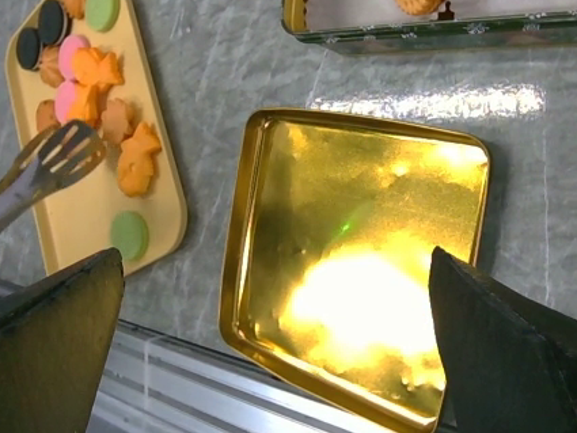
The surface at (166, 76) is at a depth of 44.8 centimeters.
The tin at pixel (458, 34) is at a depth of 25.1 centimeters.
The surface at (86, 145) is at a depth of 44.5 centimeters.
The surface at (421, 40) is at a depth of 27.2 centimeters.
